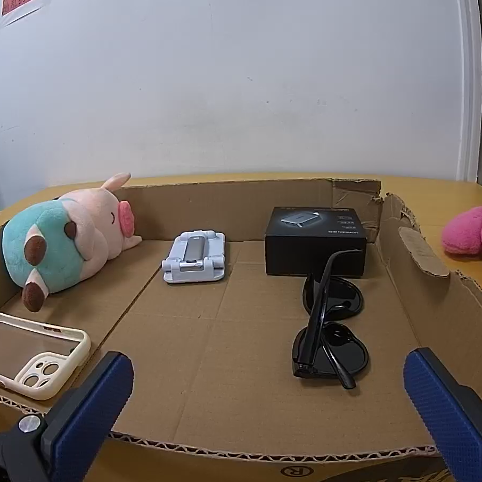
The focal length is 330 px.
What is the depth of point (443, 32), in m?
0.64
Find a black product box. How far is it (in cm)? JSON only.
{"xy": [300, 236], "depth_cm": 31.0}
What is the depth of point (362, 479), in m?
0.09
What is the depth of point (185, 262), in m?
0.32
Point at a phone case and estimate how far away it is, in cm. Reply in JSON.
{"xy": [27, 357], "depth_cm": 21.0}
